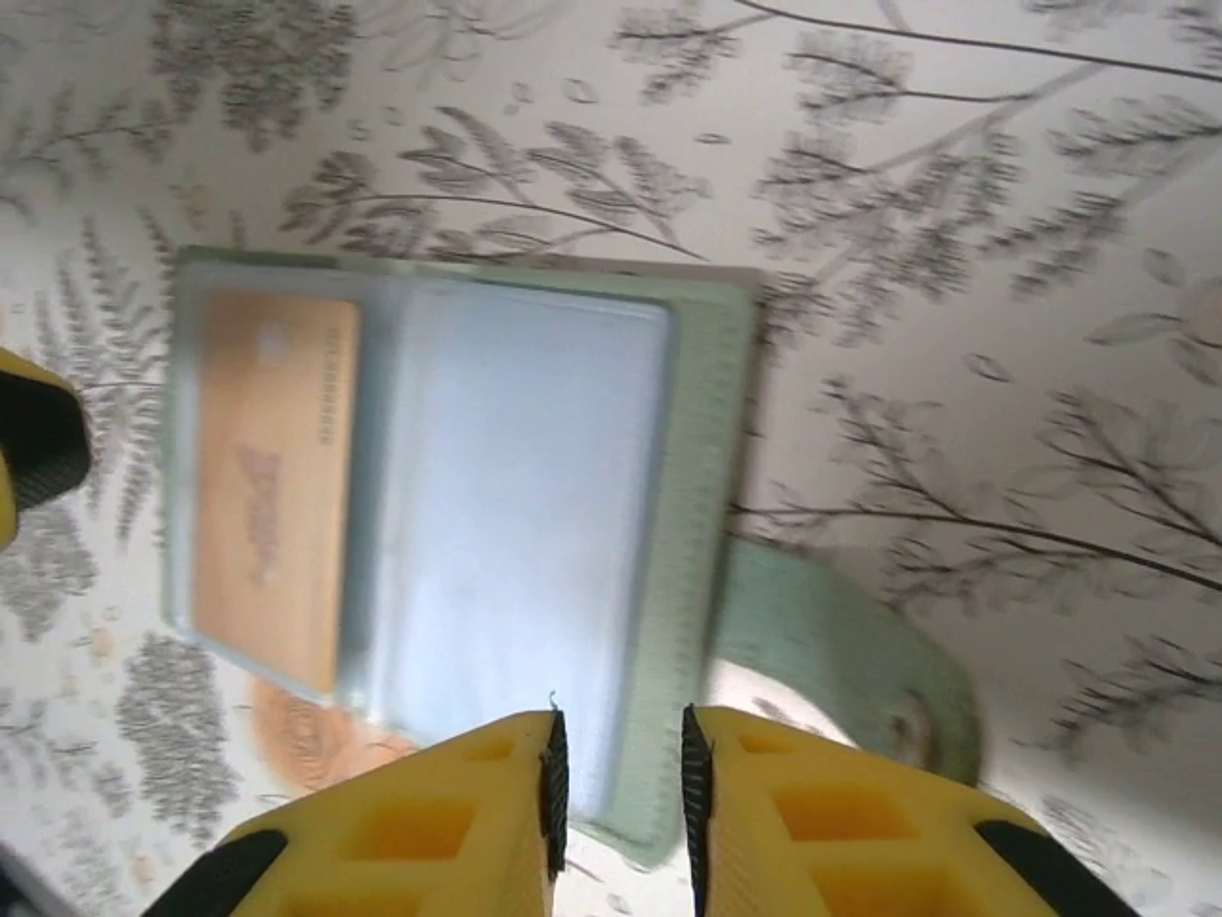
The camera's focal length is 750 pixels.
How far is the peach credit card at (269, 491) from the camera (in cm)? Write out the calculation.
Actual span ≈ 9.0 cm
Endpoints: (258, 661), (282, 295)
Apparent span = √((282 - 258)² + (661 - 295)²) = 367 px
Distance = focal length · actual span / apparent span = 750 · 9.0 / 367 = 18.4 cm
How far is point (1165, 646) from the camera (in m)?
0.099
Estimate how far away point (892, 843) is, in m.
0.060
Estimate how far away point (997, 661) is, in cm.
10.9
